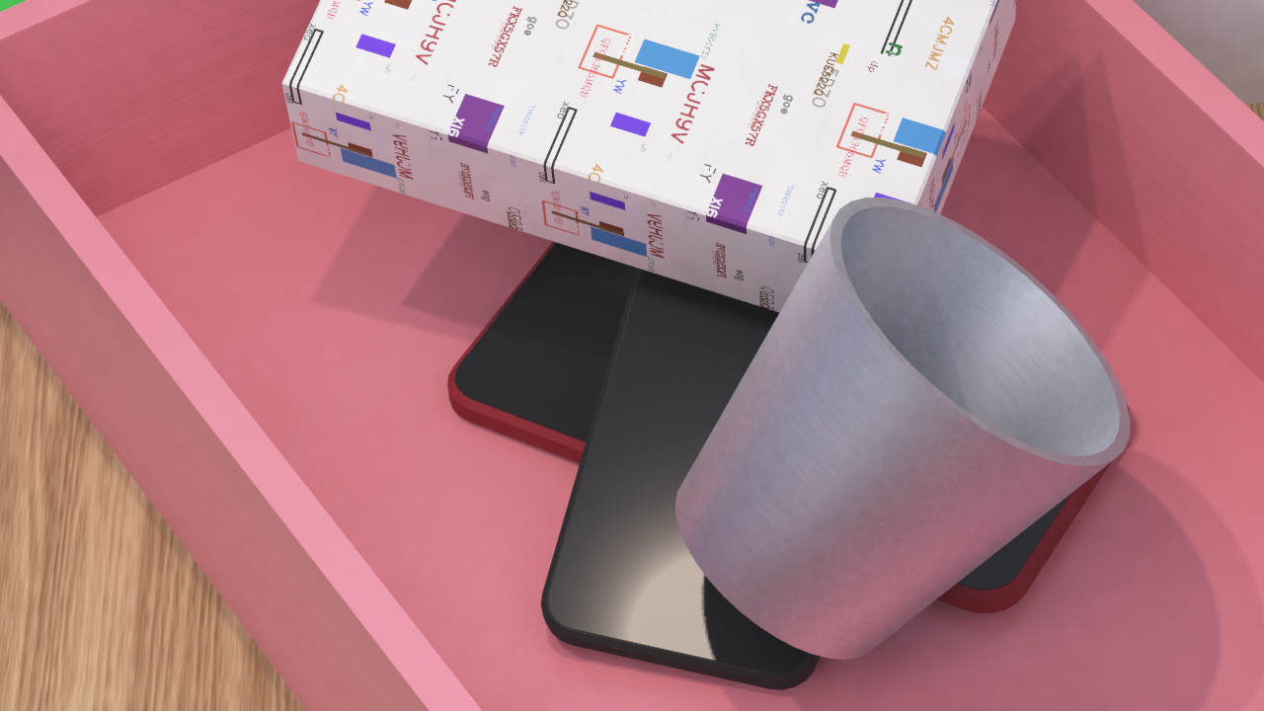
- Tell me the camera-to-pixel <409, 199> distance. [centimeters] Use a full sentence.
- The range from the camera to pixel <409, 199> is 120.9 centimeters.
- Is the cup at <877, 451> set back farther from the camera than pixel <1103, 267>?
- No.
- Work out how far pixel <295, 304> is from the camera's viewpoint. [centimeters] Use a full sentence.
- Seen from the camera, pixel <295, 304> lies at a depth of 118.5 centimeters.
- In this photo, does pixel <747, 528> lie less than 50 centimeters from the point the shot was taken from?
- No.
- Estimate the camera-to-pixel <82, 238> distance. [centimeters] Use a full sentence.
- Pixel <82, 238> lies at roughly 110.3 centimeters from the camera.
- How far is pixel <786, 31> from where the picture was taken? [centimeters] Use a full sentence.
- The depth of pixel <786, 31> is 109.7 centimeters.
